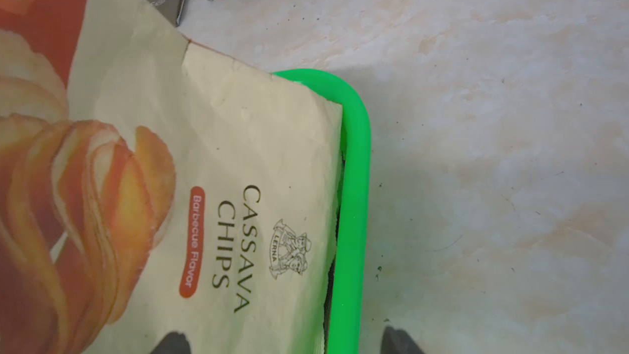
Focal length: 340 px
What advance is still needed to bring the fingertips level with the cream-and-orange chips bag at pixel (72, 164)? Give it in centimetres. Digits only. 4.3
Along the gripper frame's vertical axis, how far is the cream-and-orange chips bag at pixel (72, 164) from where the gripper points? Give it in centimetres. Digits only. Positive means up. 2.8
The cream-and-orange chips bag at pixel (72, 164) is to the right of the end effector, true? no
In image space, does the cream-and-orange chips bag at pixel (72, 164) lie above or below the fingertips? above
